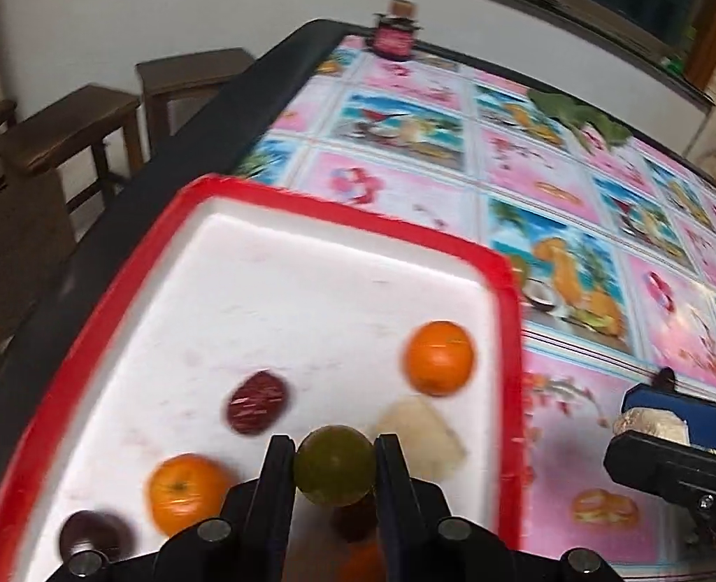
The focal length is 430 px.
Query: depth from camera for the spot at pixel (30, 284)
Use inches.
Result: 20.7 inches.
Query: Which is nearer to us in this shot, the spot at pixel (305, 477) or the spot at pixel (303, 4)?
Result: The spot at pixel (305, 477).
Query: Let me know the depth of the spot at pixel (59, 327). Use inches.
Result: 7.8 inches.
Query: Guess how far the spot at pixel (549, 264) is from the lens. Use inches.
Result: 12.4 inches.
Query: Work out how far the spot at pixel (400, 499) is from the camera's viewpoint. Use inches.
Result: 3.5 inches.
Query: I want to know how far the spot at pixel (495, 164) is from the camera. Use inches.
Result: 15.7 inches.
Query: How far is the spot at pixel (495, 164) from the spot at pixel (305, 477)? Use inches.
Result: 14.6 inches.
